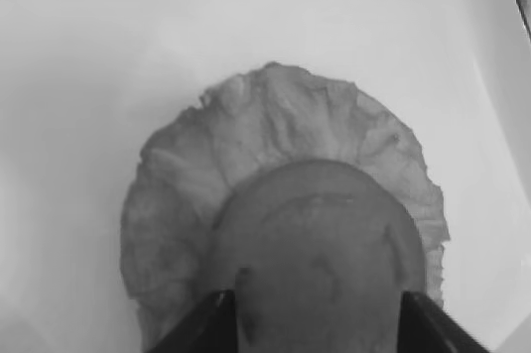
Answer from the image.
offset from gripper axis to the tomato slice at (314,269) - 0.001 meters to the left; 0.004 meters up
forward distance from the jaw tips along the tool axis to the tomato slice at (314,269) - 0.013 meters
